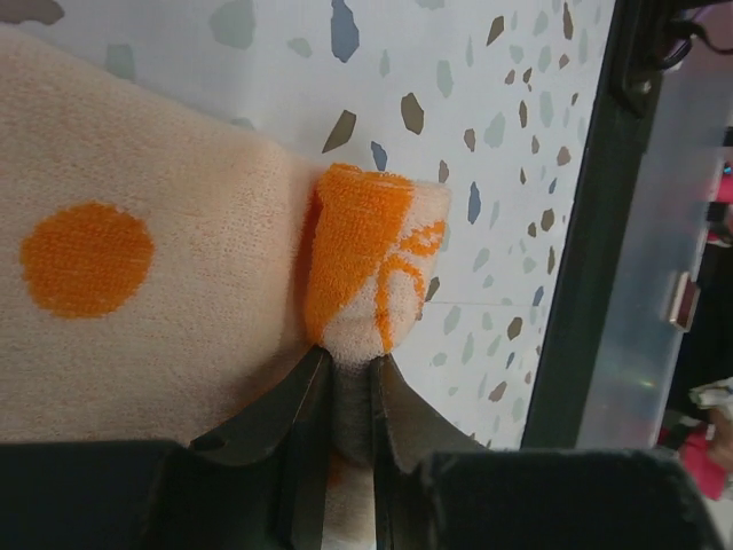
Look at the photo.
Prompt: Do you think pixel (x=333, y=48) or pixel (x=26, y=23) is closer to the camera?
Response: pixel (x=26, y=23)

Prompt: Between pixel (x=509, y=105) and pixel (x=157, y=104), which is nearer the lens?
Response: pixel (x=157, y=104)

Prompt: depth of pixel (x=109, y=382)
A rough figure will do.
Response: 4 in

